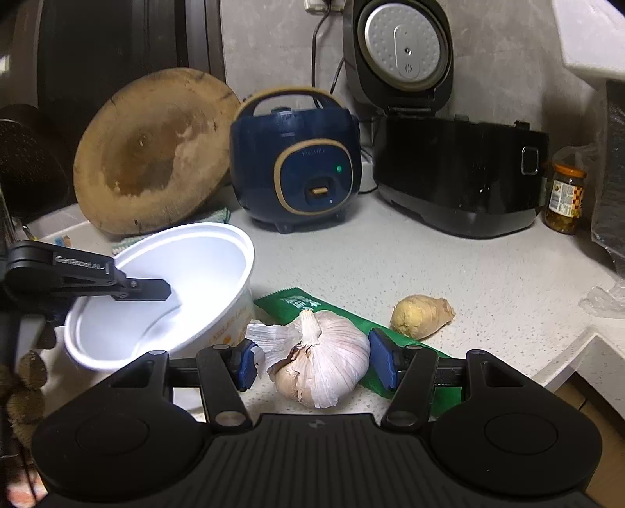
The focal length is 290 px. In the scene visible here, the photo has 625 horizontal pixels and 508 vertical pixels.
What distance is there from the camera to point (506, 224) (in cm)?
35.4

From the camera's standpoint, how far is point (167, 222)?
0.486 metres

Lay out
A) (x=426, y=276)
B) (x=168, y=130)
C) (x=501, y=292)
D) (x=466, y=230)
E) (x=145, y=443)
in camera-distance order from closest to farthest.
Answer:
1. (x=145, y=443)
2. (x=501, y=292)
3. (x=426, y=276)
4. (x=466, y=230)
5. (x=168, y=130)

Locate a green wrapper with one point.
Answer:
(293, 303)

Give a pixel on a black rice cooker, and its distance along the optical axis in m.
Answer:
(461, 176), 0.338 m

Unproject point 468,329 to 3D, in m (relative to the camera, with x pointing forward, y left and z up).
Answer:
(0.216, -0.131, -0.061)

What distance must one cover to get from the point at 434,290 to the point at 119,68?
78.7 cm

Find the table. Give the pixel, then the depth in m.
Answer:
[391, 266], 0.327 m

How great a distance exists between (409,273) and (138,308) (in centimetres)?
27.8

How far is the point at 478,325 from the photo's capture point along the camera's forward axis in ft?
0.720

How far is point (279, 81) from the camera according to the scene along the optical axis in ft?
1.741

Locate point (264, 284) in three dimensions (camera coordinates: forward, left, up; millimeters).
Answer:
(315, 58, -29)

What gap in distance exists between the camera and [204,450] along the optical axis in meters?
0.045

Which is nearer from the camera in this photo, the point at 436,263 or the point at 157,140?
the point at 436,263

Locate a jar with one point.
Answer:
[566, 197]

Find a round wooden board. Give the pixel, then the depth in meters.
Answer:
(156,152), 0.458 meters

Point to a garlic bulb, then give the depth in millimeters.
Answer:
[324,360], 118 millimeters

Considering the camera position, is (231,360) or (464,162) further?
(464,162)

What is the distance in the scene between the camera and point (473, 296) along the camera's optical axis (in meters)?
0.257

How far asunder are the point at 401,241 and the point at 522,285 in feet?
0.583

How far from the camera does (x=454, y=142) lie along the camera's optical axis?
0.331 metres

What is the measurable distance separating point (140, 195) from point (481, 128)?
22.98 inches

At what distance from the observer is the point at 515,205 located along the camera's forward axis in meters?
0.336
